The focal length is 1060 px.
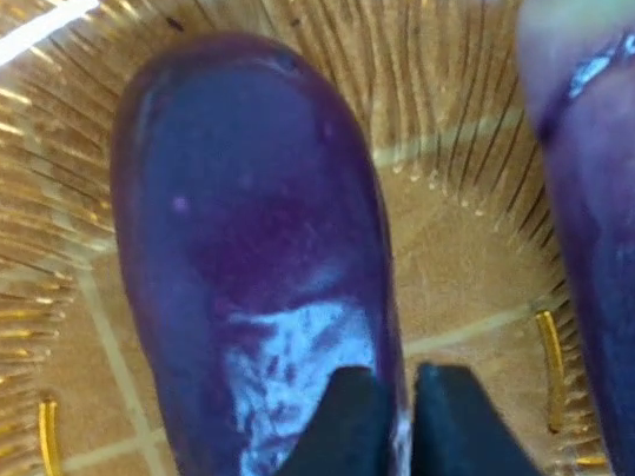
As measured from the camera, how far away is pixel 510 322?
21.3 centimetres

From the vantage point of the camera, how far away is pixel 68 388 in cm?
21.1

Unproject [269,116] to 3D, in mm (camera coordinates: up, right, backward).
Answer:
(19, -7, -163)

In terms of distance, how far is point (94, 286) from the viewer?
0.677 ft

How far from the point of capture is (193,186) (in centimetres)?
16.1

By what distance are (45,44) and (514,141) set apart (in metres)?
0.09

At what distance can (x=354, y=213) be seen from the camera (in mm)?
166

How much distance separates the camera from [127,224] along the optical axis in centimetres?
16.8

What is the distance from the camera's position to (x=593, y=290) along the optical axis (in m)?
0.18

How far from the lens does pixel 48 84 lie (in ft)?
0.63

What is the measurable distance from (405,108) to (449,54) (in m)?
0.01

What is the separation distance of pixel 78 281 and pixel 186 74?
0.189 ft

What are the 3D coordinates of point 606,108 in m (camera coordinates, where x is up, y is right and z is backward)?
(0.021, 0.047, -0.170)

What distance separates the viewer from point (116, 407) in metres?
0.21

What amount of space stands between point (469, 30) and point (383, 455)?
0.11 m

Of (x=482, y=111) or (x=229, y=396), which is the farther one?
(x=482, y=111)

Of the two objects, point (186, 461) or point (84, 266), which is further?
point (84, 266)

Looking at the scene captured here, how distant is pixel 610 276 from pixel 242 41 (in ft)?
0.24

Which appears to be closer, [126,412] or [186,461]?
[186,461]

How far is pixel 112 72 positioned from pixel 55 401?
65mm

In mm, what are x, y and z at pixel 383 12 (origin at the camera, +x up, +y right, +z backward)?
(41, 12, -191)
